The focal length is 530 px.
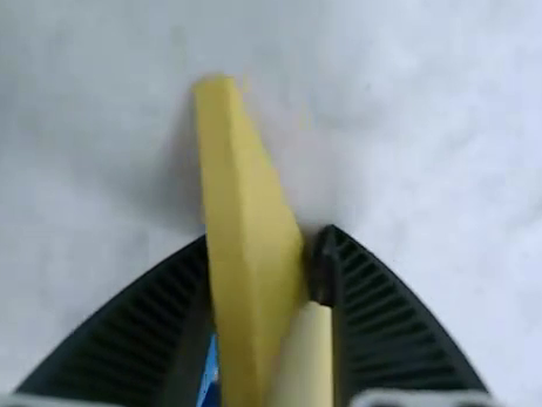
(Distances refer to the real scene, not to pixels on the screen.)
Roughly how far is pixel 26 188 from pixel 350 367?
79mm

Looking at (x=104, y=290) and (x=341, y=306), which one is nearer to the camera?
(x=341, y=306)

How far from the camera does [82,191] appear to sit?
118 millimetres

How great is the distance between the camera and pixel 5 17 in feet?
0.32

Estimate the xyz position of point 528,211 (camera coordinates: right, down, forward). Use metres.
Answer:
(0.058, 0.002, 0.119)

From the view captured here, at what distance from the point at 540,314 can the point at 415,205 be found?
49mm

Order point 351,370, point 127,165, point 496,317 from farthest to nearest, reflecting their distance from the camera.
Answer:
point 496,317 → point 127,165 → point 351,370

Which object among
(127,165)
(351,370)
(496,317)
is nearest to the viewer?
(351,370)

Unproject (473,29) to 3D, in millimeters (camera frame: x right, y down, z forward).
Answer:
(38, -33, 98)

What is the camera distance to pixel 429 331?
0.10 metres

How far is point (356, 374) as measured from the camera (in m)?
0.09

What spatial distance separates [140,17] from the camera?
97mm

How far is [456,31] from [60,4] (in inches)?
2.90

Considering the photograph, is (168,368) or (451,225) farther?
(451,225)

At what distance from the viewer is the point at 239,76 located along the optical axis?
103 mm

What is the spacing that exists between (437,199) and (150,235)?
66 mm

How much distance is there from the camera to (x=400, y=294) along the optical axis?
0.10 metres

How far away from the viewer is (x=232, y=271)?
110mm

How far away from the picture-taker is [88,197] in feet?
0.39

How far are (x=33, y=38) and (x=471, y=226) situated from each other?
0.10 meters

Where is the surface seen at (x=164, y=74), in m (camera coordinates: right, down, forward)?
(-0.021, -0.025, 0.103)

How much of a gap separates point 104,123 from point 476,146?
0.08 m
